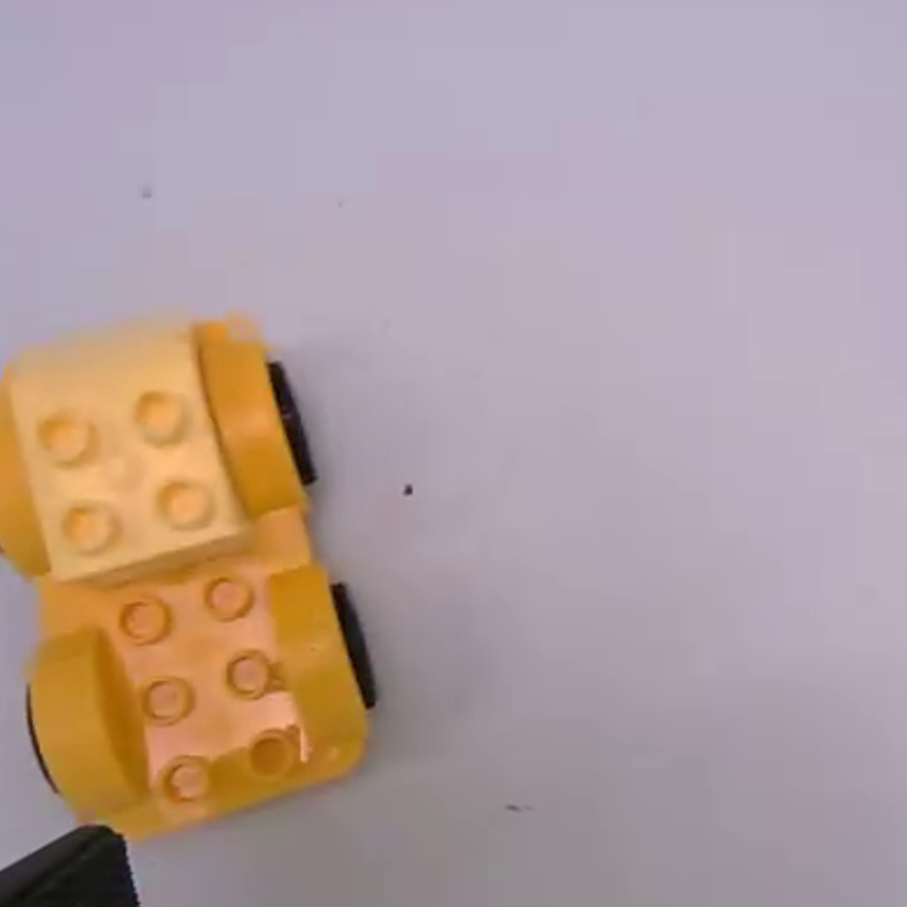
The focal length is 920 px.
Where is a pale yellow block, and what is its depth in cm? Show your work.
Location: (129, 481)
Edges: (87, 336), (156, 569)
Span in pixels = √((156 − 87)² + (569 − 336)²) = 243 px
Real span ≈ 4.5 cm
Depth = focal length × real span ÷ span in pixels = 920 × 4.5 ÷ 243 = 17.0 cm
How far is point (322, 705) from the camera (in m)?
0.17
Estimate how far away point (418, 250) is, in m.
0.21
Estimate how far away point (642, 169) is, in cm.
22.5
